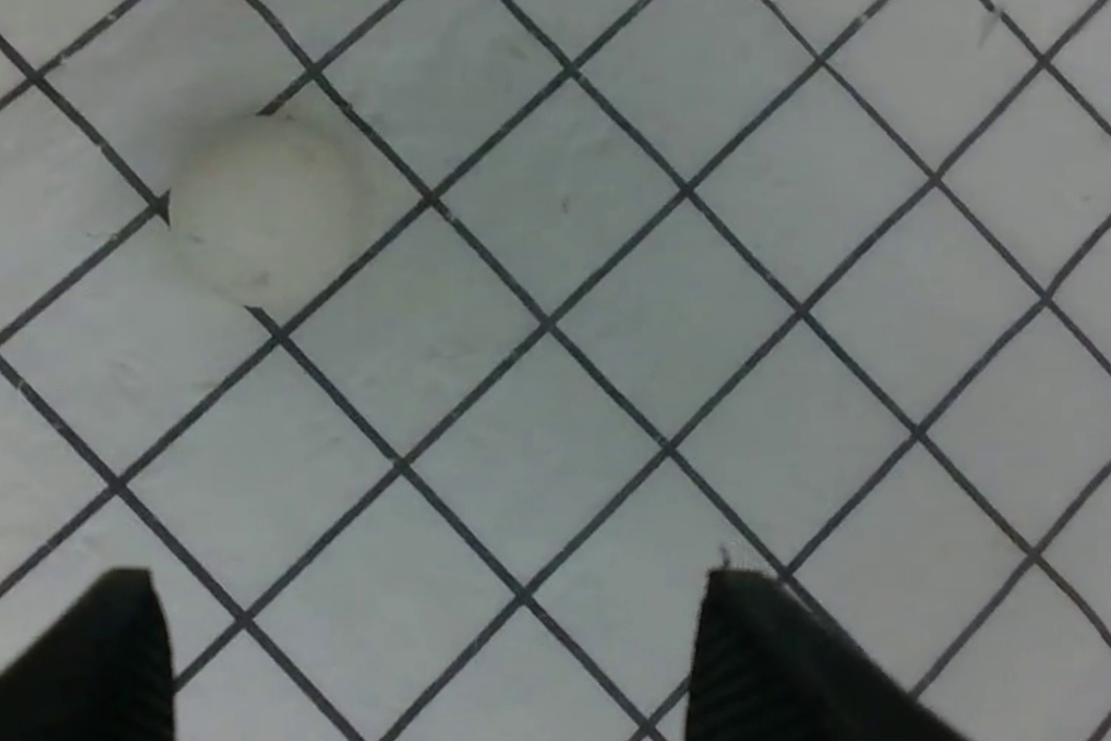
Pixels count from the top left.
[request] Does the ball @ (x=265, y=195) measure less than 0.7 inches from side to side?
[reply] no
